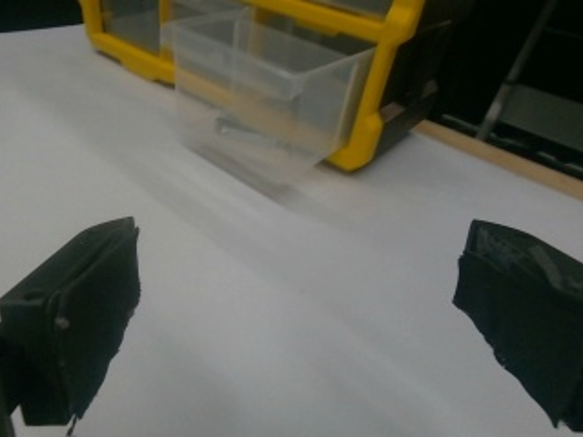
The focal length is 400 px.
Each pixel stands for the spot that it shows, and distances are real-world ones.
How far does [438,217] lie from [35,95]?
389 millimetres

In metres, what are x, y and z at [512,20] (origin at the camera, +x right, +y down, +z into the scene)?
(0.730, -0.656, 1.369)

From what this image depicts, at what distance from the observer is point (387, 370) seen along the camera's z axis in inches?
8.02

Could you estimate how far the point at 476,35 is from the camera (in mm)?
1433

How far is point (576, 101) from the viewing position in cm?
140.7

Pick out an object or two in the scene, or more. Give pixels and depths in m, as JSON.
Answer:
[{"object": "drawer", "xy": [274, 86], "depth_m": 0.229}]

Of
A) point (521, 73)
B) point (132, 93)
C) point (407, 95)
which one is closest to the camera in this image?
point (407, 95)

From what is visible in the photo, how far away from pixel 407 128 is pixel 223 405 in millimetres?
303

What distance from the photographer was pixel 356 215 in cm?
30.3

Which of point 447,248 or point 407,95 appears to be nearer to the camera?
point 447,248

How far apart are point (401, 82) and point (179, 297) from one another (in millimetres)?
249

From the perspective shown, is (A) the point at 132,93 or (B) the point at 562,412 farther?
(A) the point at 132,93

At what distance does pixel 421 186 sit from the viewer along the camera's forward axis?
352 millimetres

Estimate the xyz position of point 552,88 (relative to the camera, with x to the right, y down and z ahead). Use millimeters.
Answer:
(885, -443, 1417)

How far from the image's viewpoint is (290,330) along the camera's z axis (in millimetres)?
211

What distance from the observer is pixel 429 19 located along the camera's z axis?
291mm

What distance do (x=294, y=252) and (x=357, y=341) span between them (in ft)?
0.235

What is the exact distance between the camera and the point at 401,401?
0.192 meters
